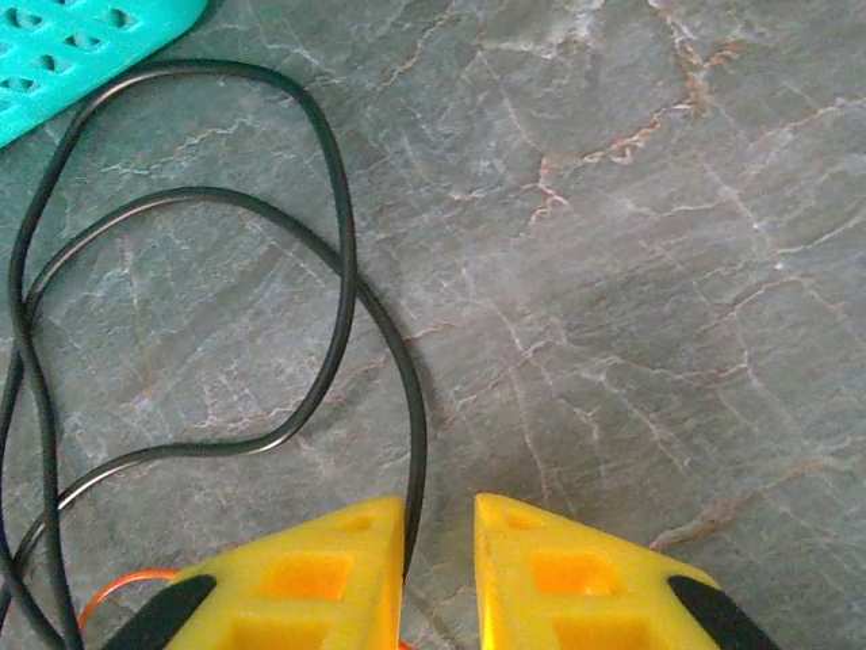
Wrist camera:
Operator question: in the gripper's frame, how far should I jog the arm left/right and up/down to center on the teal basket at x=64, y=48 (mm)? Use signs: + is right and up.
[-83, 76]
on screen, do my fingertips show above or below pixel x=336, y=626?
above
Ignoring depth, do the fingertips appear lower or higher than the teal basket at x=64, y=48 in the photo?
lower
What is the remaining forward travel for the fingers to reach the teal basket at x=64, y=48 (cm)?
6.1
